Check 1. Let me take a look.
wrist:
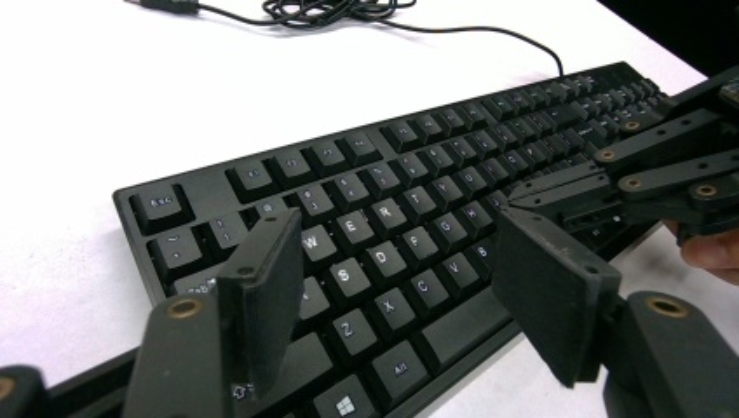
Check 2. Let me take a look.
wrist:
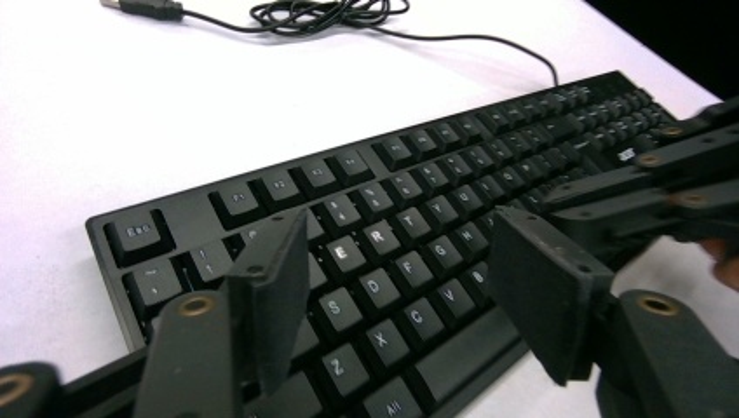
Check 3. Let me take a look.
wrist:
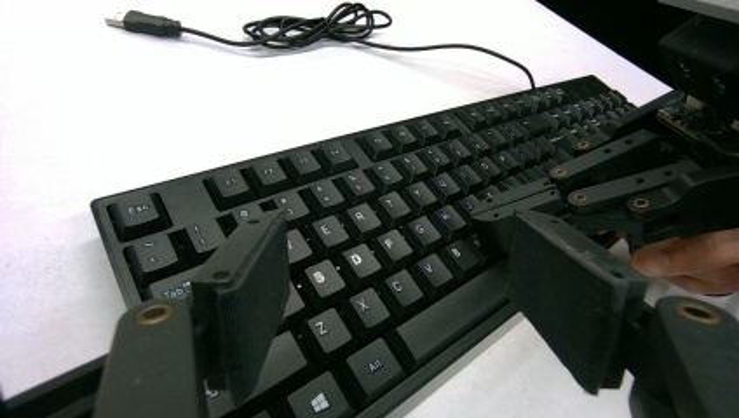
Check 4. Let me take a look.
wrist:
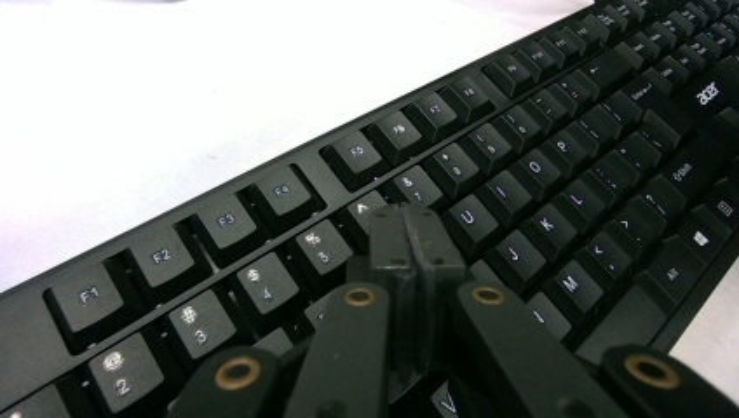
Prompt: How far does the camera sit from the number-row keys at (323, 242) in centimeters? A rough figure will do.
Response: Around 11 cm.

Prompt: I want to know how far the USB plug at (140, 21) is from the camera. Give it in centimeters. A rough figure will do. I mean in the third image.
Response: Depth: 25 cm.

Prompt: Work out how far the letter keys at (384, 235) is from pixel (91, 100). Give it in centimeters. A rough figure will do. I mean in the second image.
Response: Around 16 cm, point to point.

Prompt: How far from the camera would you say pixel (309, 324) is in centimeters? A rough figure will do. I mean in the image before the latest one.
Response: Its depth is about 14 cm.

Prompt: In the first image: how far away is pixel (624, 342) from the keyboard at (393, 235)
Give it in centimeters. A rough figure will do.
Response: Estimated: 11 cm.

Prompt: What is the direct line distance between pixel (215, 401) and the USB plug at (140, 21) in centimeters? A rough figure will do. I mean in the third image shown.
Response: About 26 cm.

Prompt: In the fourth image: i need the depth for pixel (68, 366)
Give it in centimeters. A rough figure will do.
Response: About 9 cm.

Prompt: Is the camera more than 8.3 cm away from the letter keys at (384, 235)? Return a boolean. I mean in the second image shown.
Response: True

